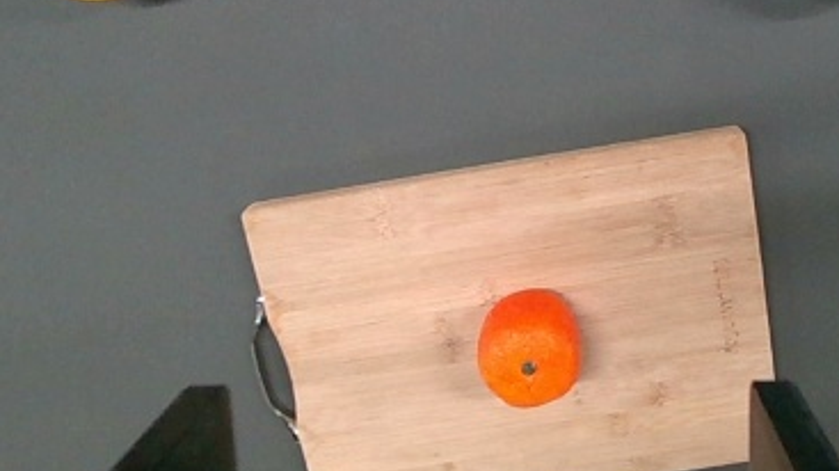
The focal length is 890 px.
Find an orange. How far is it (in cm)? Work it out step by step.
Position in the image: (531, 357)
Endpoints: (530, 289), (530, 405)
Size in the image = 405 - 289 = 116 px
Physical size: about 7.2 cm
Depth = focal length * physical size / size in the image = 890 * 7.2 / 116 = 55.2 cm
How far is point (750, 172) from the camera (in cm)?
58.6
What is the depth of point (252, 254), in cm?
58.3
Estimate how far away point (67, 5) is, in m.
0.560
